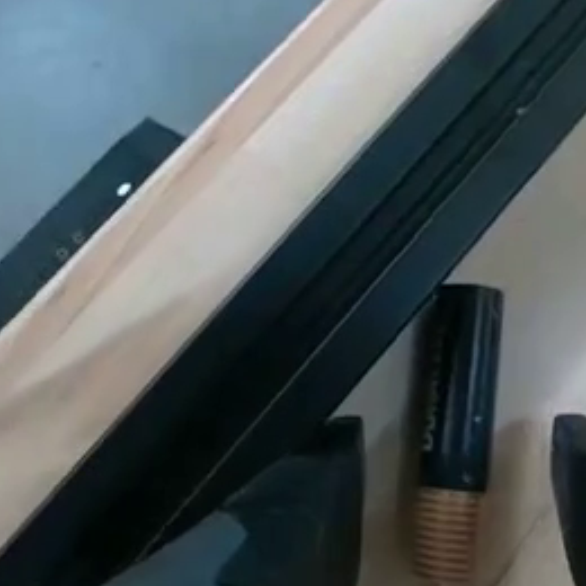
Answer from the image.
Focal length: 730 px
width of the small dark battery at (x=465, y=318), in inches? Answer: 0.4 inches
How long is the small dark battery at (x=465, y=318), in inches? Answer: 1.7 inches
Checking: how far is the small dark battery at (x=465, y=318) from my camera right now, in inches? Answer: 4.3 inches
